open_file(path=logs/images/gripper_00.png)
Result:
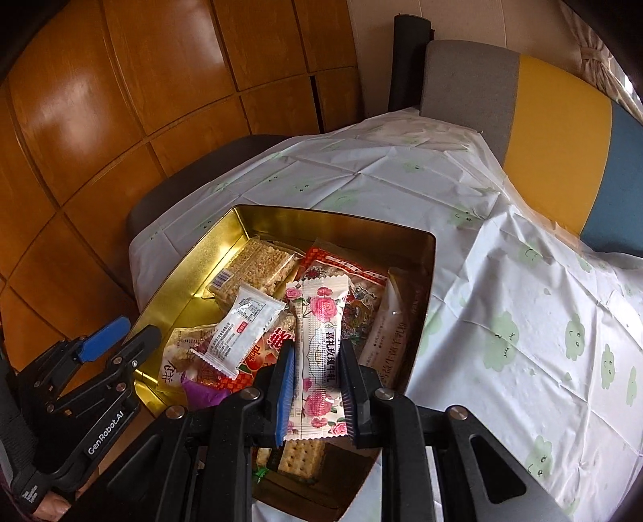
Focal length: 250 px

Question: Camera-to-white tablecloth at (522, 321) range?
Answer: Roughly 0.20m.

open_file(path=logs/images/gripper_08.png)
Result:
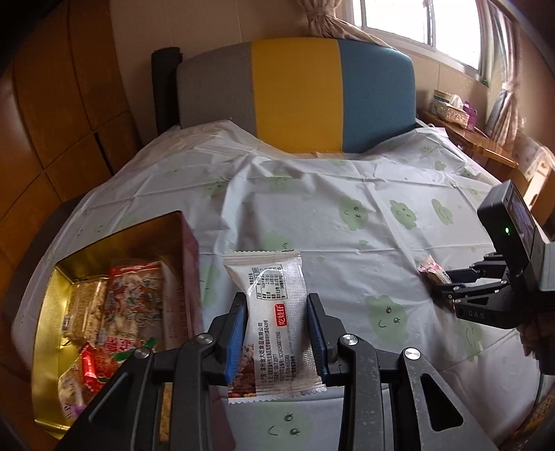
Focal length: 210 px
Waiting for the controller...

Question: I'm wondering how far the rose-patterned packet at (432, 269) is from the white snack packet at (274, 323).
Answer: About 0.23m, straight-line.

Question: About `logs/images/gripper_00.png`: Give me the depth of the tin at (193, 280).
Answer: Around 0.30m.

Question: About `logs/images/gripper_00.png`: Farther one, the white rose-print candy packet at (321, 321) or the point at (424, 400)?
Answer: The point at (424, 400) is farther.

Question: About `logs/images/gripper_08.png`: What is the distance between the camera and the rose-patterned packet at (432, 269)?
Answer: Estimated at 0.22m.

